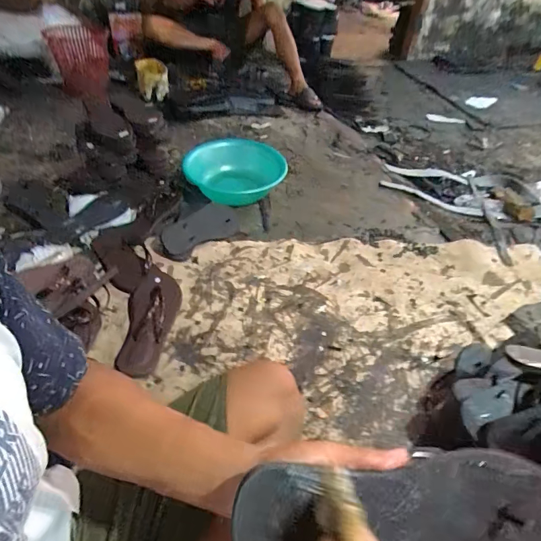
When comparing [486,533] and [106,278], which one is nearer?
[486,533]

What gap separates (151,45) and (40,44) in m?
0.679

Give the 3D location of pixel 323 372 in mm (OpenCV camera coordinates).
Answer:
(107, 207, 797)

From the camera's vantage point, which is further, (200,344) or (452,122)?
(452,122)

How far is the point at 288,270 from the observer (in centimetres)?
102.5

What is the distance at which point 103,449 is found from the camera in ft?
1.175

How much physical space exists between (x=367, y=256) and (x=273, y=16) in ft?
6.424

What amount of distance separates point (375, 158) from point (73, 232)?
45.16 inches

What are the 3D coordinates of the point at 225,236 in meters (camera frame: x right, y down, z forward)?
(-0.128, -0.097, 1.118)

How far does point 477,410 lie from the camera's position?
627mm

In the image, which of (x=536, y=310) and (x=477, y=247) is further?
(x=477, y=247)

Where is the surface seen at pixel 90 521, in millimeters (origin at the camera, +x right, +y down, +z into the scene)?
(-200, 278, 436)

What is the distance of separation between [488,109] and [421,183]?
1104 millimetres

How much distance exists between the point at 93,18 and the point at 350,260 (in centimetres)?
227.3

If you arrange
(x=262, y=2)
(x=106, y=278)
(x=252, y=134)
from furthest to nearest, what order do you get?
(x=262, y=2), (x=252, y=134), (x=106, y=278)

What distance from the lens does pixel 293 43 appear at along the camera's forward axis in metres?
2.356

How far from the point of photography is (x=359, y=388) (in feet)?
2.513

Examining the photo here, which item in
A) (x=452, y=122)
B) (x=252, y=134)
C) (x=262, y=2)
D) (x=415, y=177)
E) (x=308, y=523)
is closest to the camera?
(x=308, y=523)

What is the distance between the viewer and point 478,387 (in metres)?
0.658

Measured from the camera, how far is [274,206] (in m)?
1.283

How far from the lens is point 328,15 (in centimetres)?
232.2

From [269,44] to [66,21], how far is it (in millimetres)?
1157

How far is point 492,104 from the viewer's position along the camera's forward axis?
7.274 ft
